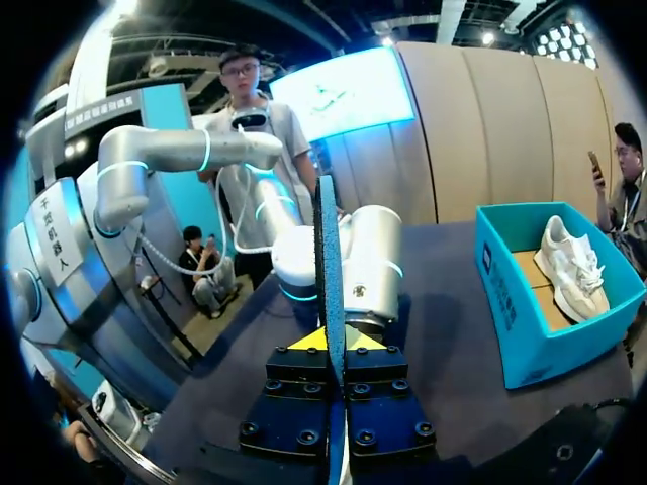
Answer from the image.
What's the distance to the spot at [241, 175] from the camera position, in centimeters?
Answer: 53.9 cm
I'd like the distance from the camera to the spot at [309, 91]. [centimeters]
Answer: 131.9 cm
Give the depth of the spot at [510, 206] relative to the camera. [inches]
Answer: 14.9 in
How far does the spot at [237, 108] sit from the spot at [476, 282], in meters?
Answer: 1.022 m
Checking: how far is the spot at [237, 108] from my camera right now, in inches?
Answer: 26.4 in
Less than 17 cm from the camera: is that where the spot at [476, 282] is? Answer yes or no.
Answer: no
